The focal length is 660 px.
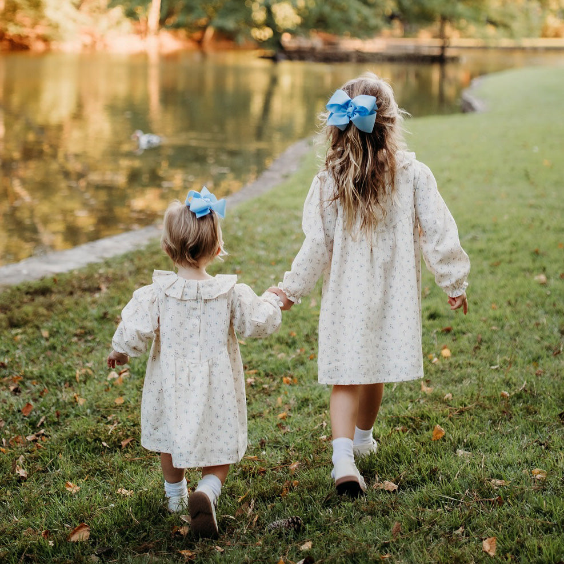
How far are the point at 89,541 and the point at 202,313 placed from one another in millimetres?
972

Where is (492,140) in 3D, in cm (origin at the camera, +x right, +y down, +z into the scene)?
(375, -252, 1179)

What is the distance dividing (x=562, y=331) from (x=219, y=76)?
78.8 ft

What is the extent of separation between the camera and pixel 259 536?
2473 millimetres

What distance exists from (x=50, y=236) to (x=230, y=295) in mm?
5517

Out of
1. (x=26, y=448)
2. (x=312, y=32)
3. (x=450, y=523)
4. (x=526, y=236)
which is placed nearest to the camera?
(x=450, y=523)

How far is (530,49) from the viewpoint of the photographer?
5162 centimetres

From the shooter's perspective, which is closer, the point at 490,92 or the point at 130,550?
the point at 130,550

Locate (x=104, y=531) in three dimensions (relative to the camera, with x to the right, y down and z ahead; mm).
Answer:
(-692, 970, 2584)

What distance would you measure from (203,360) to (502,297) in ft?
10.3

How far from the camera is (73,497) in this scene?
287cm

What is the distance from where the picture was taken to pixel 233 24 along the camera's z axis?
1542 inches

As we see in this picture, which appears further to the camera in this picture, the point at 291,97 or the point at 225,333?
the point at 291,97

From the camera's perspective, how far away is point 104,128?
46.5 feet

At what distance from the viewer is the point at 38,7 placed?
3419cm

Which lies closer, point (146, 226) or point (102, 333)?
point (102, 333)

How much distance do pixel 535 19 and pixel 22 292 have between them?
187 ft

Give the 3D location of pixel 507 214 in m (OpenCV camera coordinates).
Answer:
(2.39, -0.72, 7.04)

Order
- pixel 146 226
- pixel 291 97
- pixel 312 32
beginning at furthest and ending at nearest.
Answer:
pixel 312 32
pixel 291 97
pixel 146 226

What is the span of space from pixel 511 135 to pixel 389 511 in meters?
10.9

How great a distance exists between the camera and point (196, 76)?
1027 inches

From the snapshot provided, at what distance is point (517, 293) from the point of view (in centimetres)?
501

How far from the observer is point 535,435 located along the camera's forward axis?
3057mm
